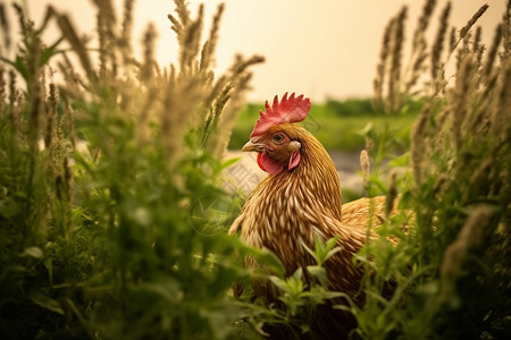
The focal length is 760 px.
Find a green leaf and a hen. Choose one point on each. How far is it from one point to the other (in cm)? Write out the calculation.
Green leaf: pixel (45, 302), depth ≈ 67.7 cm
Hen: pixel (300, 202), depth ≈ 82.9 cm
Offset across the image ≈ 24.8 cm
Depth offset = 82.9 - 67.7 = 15.2 cm
Total distance = sqrt(offset across the image^2 + depth offset^2) = sqrt(24.8^2 + 15.2^2) = 29.1 cm
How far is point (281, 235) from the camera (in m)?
0.814
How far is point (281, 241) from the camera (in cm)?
81.0
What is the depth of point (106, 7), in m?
0.610
